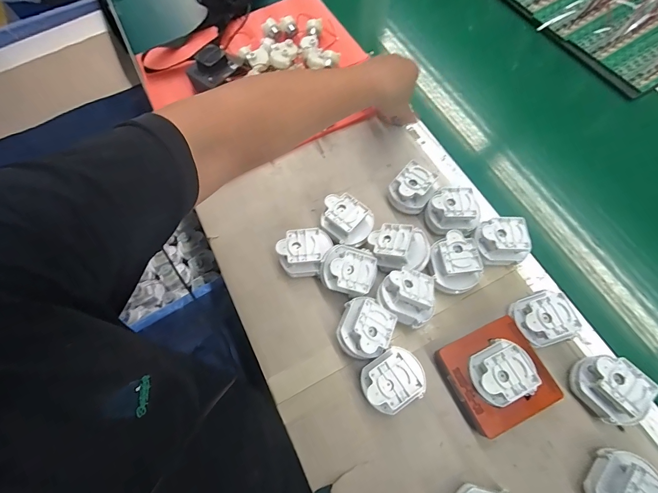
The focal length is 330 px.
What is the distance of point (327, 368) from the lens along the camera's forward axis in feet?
1.316

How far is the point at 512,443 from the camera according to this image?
36.5cm

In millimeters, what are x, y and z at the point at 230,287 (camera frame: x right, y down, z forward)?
(-130, 54, 435)

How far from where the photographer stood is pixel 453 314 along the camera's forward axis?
16.49 inches

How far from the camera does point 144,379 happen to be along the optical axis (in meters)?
0.244

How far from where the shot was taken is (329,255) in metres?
0.412

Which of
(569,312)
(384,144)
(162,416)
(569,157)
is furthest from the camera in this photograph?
(569,157)

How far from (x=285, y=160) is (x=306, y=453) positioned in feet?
1.304

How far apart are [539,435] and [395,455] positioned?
0.160 meters

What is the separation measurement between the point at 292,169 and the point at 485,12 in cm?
64.1

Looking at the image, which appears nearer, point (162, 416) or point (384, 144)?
point (162, 416)

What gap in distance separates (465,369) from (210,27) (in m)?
0.717

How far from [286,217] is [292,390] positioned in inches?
9.17

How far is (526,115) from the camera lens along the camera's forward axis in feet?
2.979

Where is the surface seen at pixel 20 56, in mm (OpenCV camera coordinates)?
(-892, -549, 951)

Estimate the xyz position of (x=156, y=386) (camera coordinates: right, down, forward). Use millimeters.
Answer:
(-132, 108, 253)

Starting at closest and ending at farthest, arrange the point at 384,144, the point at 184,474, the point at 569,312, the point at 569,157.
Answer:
1. the point at 184,474
2. the point at 569,312
3. the point at 384,144
4. the point at 569,157

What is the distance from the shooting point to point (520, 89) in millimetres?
861

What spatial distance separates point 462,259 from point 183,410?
13.12 inches

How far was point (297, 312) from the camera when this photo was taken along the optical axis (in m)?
0.433

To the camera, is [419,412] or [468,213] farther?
[468,213]

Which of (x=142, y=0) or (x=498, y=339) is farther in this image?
(x=142, y=0)

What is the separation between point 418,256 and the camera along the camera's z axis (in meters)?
0.411
